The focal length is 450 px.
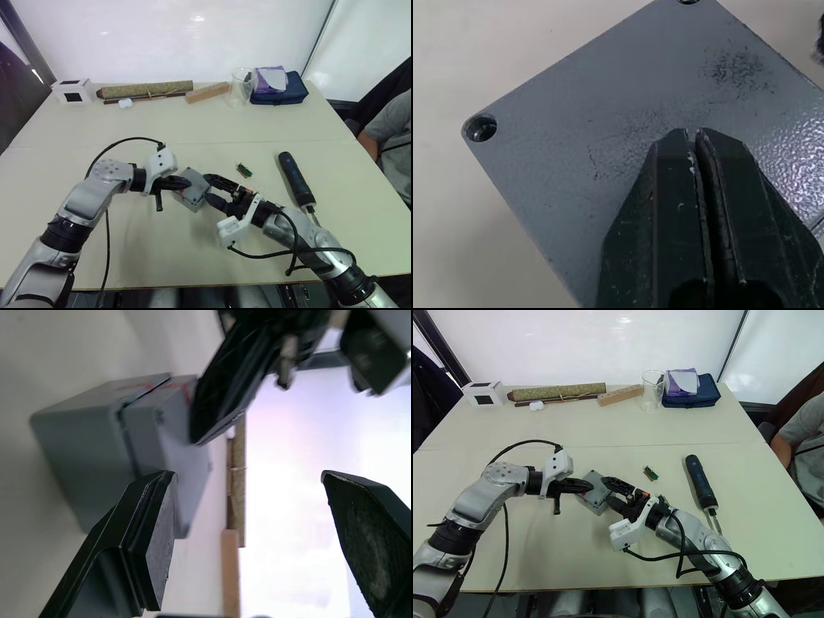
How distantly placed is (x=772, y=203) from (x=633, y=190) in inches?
0.98

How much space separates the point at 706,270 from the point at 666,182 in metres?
0.019

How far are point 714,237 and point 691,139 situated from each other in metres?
0.041

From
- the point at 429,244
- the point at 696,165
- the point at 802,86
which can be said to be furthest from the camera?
the point at 429,244

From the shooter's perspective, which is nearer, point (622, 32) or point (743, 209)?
point (743, 209)

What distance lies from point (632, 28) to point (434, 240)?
0.098m

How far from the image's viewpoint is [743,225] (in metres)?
0.065

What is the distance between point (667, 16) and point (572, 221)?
62mm

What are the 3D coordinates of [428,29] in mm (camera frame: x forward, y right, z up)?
(198, -84, 55)

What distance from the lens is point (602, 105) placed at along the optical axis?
11.3 cm

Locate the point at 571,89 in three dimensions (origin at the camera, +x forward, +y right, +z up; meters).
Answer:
(0.116, -0.012, 0.017)

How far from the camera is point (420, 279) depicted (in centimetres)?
15.2

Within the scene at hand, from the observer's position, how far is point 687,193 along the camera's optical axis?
7.3cm

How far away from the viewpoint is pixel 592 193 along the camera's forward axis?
0.104 meters

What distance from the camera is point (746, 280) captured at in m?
0.059

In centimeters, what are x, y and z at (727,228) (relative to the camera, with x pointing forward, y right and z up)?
(6.6, 1.6, -1.1)

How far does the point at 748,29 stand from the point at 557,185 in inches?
2.59

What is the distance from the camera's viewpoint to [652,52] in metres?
0.118

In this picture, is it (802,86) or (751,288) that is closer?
(751,288)

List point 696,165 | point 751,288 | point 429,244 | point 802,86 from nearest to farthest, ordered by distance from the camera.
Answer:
point 751,288 → point 696,165 → point 802,86 → point 429,244

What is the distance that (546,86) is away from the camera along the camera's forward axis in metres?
0.117

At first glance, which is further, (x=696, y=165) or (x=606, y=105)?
(x=606, y=105)

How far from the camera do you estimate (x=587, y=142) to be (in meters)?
0.109
